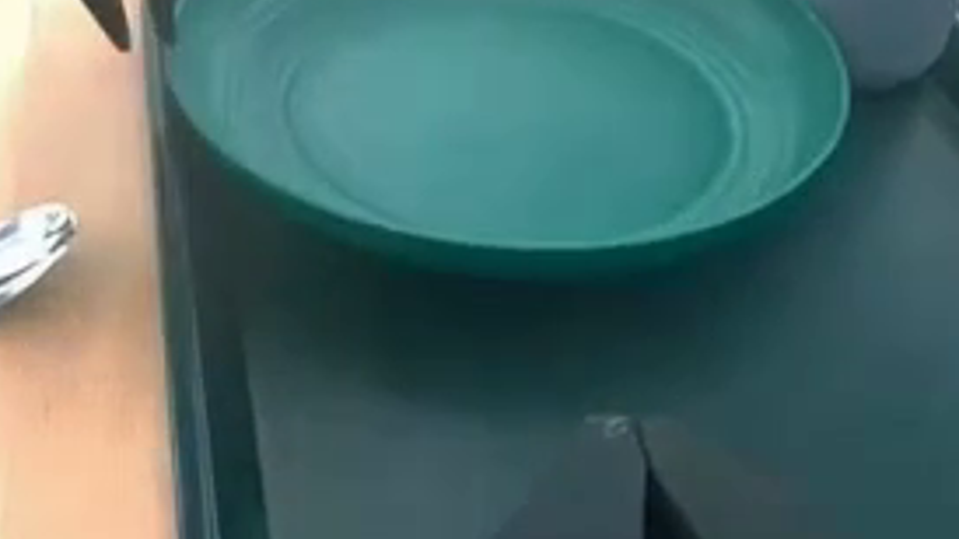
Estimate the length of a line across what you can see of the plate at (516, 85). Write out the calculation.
Actual size ≈ 24.9 cm
Edge pixels: (173, 85), (845, 85)
Size in pixels = 845 − 173 = 672 px
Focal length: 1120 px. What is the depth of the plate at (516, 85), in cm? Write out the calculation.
Depth = focal length × actual size / size in pixels = 1120 × 24.9 / 672 = 41.5 cm
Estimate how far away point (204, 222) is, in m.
0.382
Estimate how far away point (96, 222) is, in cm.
38.1
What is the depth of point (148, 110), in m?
0.417
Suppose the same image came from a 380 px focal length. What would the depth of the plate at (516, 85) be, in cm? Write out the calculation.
Depth = focal length × actual size / size in pixels = 380 × 24.9 / 672 = 14.1 cm
